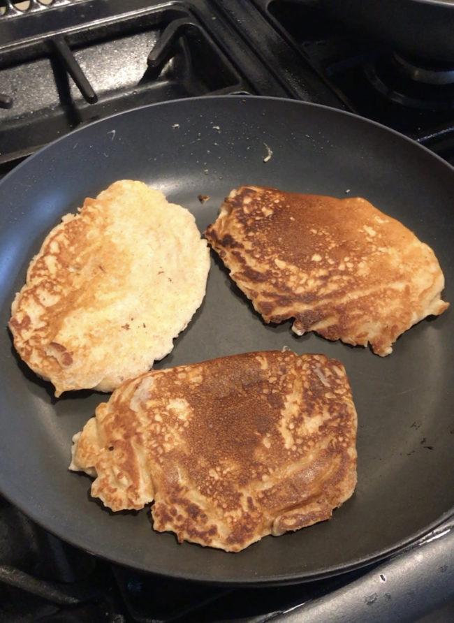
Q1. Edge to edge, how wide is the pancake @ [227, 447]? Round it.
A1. approximately 11 centimetres

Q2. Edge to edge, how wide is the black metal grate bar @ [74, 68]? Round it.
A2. approximately 1 centimetre

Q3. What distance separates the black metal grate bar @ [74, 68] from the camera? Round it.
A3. approximately 60 centimetres

